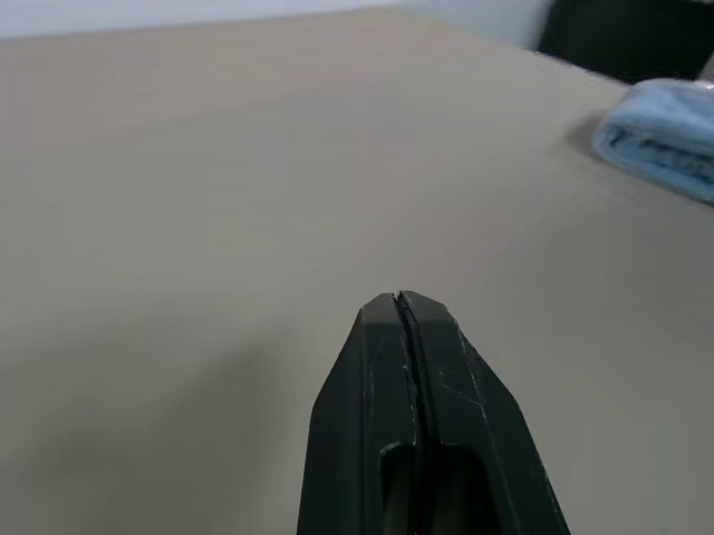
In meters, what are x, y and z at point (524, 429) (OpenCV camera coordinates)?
(0.024, 0.023, 0.062)

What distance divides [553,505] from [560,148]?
0.38 meters

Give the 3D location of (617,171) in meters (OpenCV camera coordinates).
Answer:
(0.215, -0.081, 0.360)

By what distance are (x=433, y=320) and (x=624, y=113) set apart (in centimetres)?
35.1

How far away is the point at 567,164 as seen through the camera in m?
0.35

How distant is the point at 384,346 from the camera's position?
7.1 cm

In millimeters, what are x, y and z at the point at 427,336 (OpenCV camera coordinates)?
(12, 11, 73)

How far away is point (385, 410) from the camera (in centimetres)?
6.1

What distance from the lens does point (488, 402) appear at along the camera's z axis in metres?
0.06

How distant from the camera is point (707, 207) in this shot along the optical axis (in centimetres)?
33.5

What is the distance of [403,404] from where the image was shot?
62 mm

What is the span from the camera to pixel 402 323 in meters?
0.08

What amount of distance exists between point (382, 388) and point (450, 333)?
0.056 ft

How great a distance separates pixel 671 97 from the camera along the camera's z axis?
354mm

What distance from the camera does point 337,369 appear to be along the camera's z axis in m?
0.07
